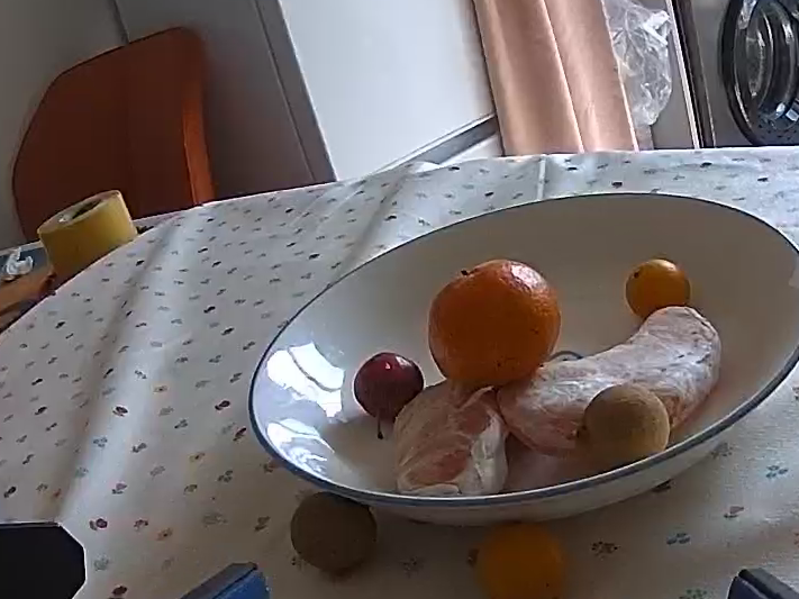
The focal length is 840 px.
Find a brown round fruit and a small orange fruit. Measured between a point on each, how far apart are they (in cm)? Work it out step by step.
Brown round fruit: at (624, 426), depth ≈ 22.7 cm
Small orange fruit: at (521, 565), depth ≈ 22.3 cm
Offset in the image plane ≈ 4.7 cm
Depth offset = 22.7 - 22.3 = 0.4 cm
Distance = √(offset in the image plane² + depth offset²) = √(4.7² + 0.4²) = 4.7 cm
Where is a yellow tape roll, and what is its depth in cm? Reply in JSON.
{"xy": [87, 216], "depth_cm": 61.2}
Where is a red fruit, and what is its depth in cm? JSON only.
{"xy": [387, 384], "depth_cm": 30.9}
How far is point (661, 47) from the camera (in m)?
1.49
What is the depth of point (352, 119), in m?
1.13
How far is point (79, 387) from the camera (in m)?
0.43
